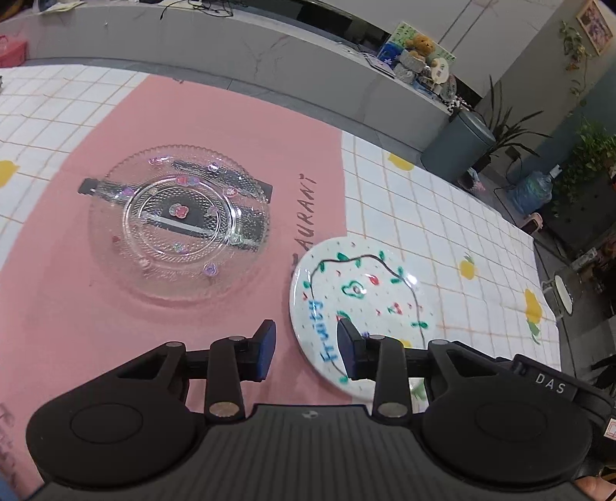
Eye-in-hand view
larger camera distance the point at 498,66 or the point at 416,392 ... the point at 498,66
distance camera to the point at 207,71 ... 43in
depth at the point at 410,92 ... 48in
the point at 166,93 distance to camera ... 12in
